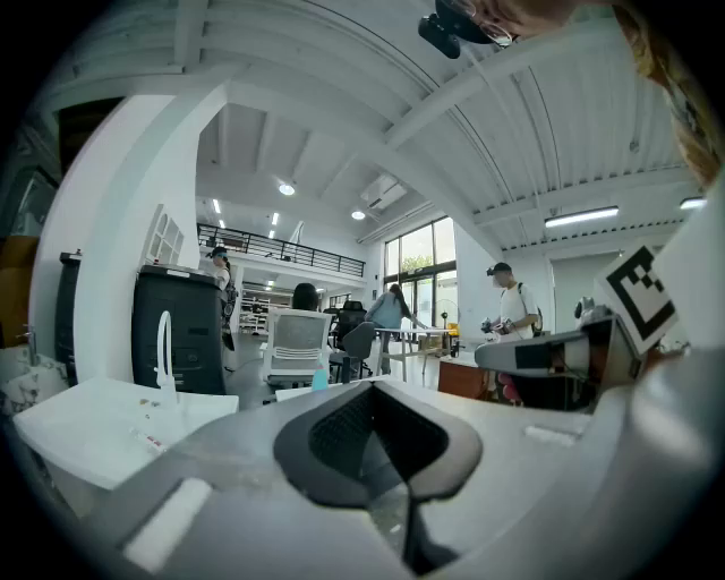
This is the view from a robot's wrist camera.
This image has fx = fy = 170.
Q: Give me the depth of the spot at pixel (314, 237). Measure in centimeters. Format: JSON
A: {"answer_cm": 627.8}
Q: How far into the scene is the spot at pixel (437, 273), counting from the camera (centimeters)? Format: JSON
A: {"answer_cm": 486.8}
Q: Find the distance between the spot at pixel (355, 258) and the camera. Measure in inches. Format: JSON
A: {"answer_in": 280.7}
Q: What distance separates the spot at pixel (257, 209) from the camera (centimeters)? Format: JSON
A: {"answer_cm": 494.2}
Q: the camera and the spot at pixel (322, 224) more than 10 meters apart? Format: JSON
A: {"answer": false}
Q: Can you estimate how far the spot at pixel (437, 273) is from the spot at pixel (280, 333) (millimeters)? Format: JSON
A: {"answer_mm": 4739}
